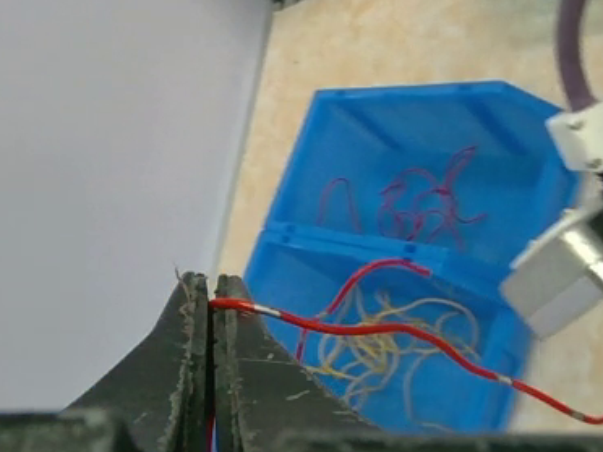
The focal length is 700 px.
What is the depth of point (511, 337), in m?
0.522
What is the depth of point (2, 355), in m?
0.714
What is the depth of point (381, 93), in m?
0.636
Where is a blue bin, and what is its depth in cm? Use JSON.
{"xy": [386, 138], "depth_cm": 71.5}
